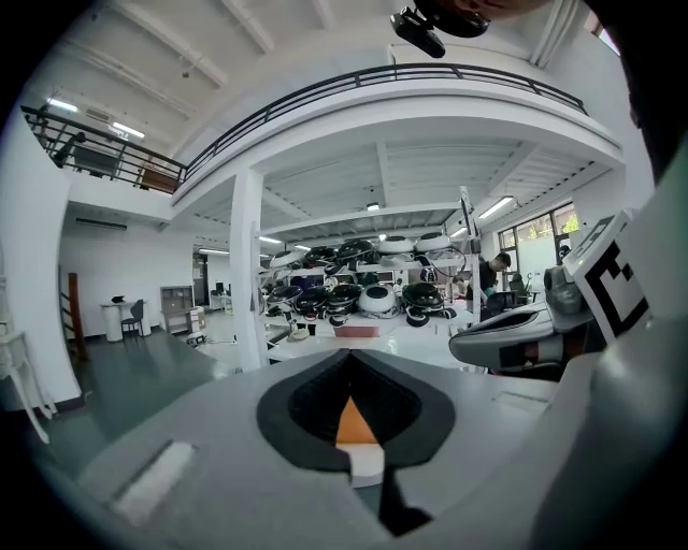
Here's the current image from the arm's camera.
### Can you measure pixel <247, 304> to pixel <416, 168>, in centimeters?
I get 278.2 centimeters.

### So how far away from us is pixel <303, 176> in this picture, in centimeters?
About 215.8 centimeters from the camera.

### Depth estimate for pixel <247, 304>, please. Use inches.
The camera is 57.8 inches from pixel <247, 304>.

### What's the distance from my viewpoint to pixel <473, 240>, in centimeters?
That's 94.7 centimeters.

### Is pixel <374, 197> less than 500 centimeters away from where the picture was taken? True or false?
true

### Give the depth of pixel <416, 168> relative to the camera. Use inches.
Maybe 79.5 inches.

